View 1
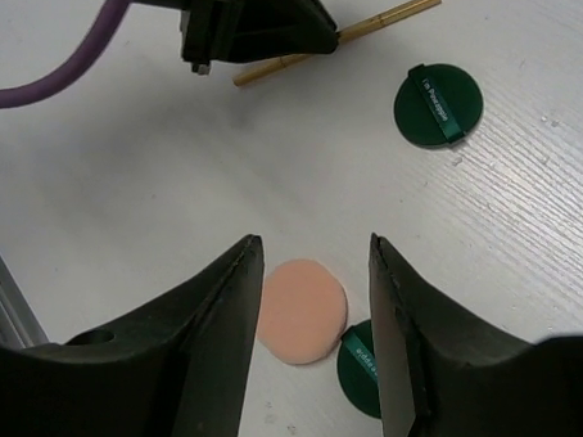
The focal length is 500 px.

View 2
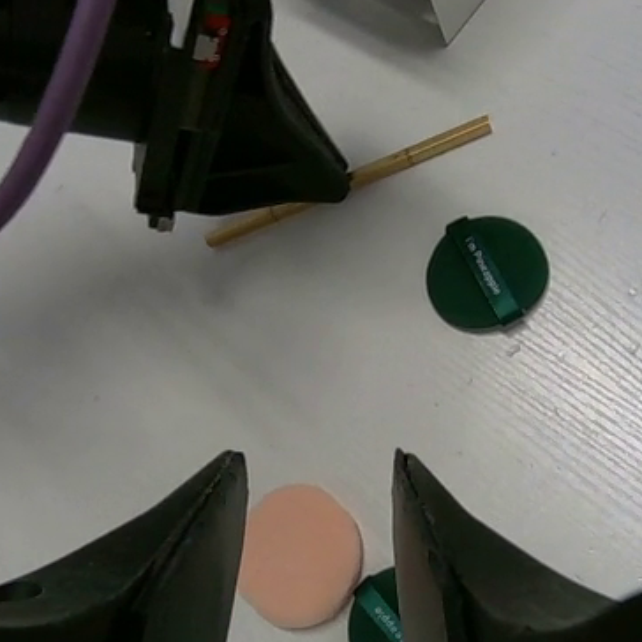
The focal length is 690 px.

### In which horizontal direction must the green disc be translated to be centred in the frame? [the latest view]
left

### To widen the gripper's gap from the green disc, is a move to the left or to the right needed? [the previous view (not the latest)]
left

